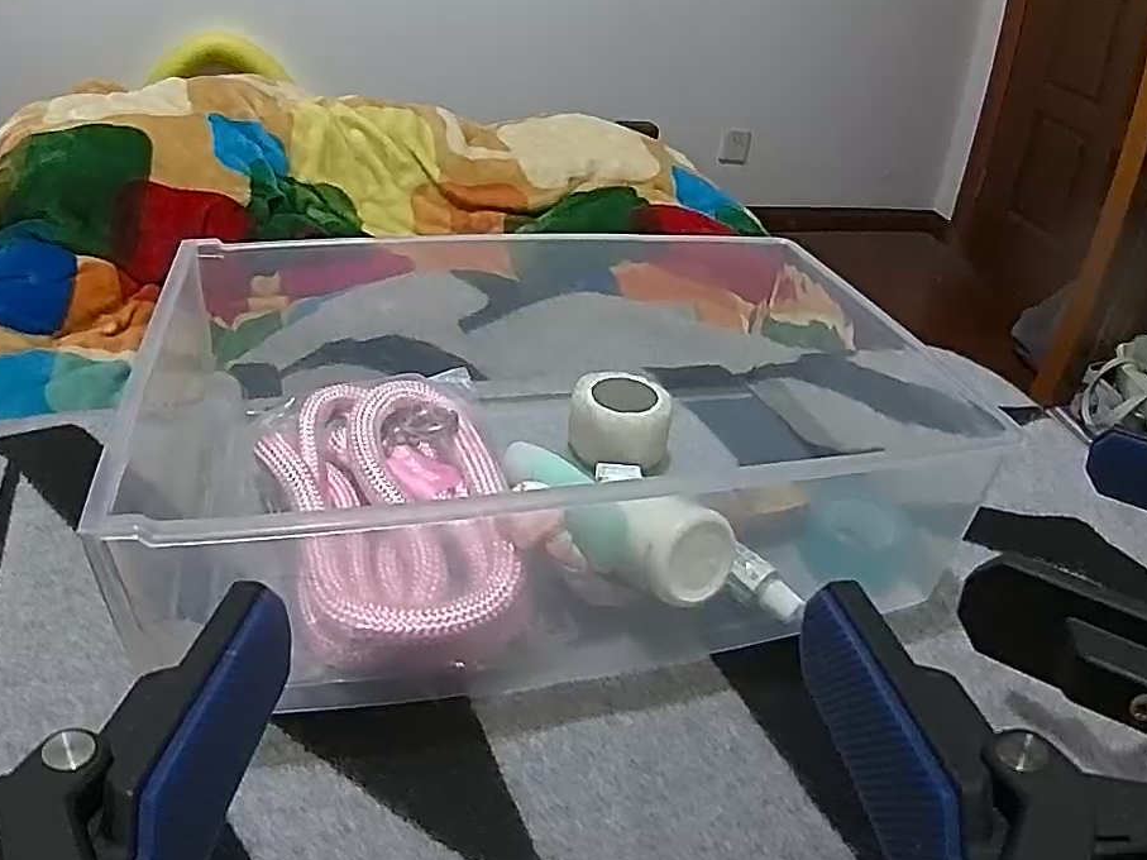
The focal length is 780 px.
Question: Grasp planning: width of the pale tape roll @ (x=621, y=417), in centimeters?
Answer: Around 3.8 centimeters, I'd say.

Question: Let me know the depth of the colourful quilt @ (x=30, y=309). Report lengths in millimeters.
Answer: Looks like 522 millimeters.

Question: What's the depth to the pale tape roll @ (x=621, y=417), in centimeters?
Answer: I'd say 28.1 centimeters.

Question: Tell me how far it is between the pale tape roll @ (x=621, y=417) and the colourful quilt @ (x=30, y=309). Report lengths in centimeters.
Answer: Straight line: 50.8 centimeters.

